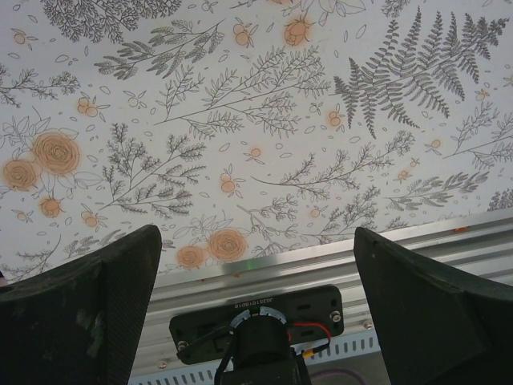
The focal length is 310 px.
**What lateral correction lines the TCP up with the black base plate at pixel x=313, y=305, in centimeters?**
The side-to-side move that centers the gripper on the black base plate at pixel x=313, y=305 is 6.6cm to the right.

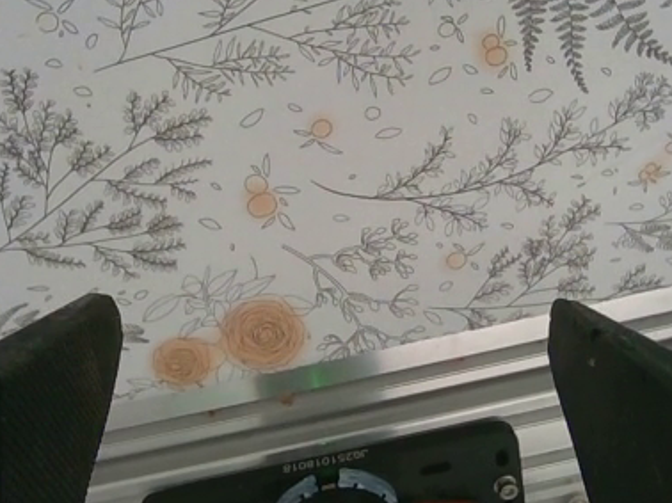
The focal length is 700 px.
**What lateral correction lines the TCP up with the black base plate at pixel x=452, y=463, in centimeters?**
The side-to-side move that centers the gripper on the black base plate at pixel x=452, y=463 is 6.3cm to the right.

